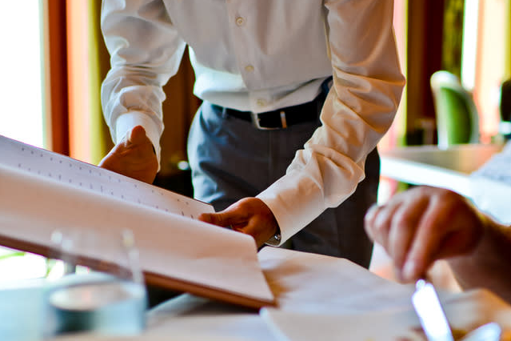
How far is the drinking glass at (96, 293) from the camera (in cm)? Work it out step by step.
Edge pixels: (125, 230), (125, 335)
Real span ≈ 8.2 cm
Apparent span = 335 - 230 = 105 px
Focal length ≈ 590 px
Depth = focal length * real span / apparent span = 590 * 8.2 / 105 = 46.1 cm
